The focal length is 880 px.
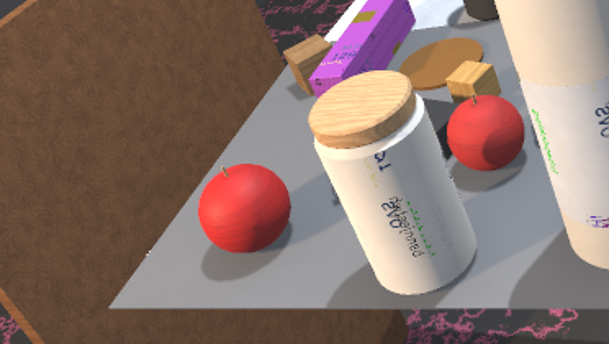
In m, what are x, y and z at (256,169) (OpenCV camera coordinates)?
(-0.039, -0.003, 0.754)

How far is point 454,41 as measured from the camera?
927 millimetres

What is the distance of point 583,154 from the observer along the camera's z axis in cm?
53.5

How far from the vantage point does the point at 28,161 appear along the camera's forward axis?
1015 mm

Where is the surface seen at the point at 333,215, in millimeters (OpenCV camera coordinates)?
(26, 37, 772)

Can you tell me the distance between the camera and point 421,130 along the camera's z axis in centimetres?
58.6

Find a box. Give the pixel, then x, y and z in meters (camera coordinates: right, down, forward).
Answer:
(367, 40), at (0.065, -0.137, 0.914)

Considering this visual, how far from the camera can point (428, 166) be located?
1.953 ft

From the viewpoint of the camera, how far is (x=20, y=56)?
1.004 meters

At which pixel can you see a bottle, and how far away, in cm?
(581, 48), 48.8 cm

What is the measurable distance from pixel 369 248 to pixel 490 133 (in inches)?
5.61

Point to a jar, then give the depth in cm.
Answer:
(393,181), 58.7 cm

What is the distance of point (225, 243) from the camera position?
74.7 cm

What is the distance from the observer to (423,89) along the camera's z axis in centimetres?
87.8

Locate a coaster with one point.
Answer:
(439,61)
